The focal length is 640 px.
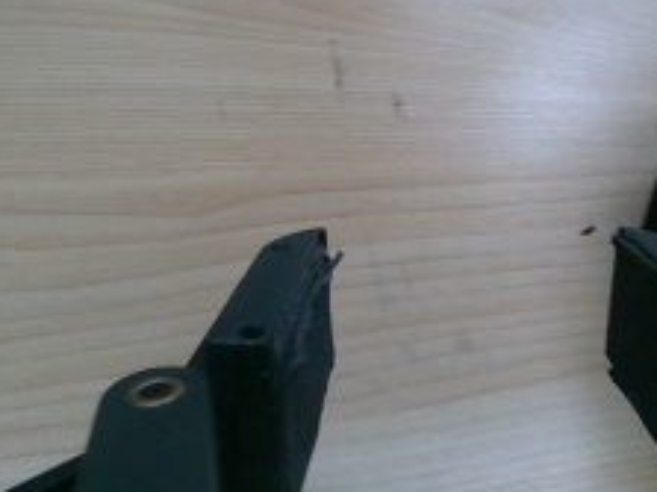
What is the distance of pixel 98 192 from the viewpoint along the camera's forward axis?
0.20 meters

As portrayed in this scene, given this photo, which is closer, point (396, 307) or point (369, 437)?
point (369, 437)

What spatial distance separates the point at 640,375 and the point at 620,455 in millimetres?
88

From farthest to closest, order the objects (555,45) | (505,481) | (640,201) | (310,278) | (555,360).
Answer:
(555,45) > (640,201) > (555,360) > (505,481) > (310,278)

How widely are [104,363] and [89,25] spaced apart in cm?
14.1

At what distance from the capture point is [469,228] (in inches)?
8.06

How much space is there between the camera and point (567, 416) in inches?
6.56

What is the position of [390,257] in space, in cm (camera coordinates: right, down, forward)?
(1.9, 0.4, 19.5)

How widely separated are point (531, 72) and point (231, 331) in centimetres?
22.3

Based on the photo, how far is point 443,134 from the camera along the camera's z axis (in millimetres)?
231

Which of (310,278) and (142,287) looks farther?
(142,287)

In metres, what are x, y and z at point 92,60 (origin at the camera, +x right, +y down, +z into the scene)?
(-0.082, -0.066, 0.236)

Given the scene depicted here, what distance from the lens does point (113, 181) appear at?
203mm

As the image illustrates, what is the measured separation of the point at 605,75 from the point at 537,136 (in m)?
0.06

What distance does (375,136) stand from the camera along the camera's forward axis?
22.6 centimetres

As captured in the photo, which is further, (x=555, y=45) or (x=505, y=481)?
(x=555, y=45)

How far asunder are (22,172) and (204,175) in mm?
52

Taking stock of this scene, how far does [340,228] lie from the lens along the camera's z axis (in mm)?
200

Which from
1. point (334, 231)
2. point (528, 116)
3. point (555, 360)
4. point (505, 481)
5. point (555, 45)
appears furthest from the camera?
point (555, 45)

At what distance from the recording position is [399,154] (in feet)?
0.73

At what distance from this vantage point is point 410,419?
16.3 centimetres

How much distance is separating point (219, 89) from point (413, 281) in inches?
4.01

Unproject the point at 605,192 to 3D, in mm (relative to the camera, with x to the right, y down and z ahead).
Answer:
(100, -19, 220)
